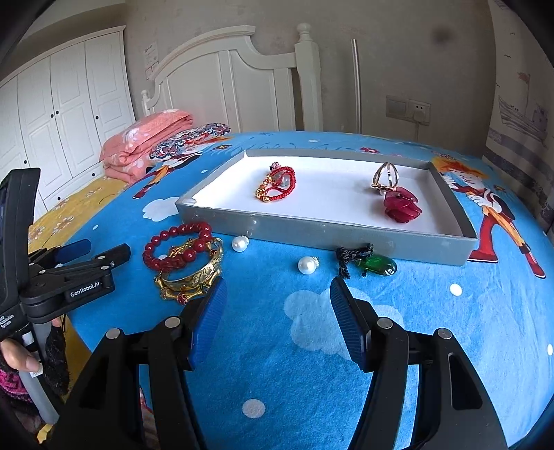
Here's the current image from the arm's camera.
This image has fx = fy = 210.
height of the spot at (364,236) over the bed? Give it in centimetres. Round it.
roughly 2 cm
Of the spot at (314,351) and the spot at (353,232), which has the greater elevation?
the spot at (353,232)
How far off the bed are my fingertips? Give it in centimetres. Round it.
roughly 2 cm
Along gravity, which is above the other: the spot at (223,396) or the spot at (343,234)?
the spot at (343,234)
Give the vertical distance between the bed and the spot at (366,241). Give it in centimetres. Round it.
roughly 2 cm
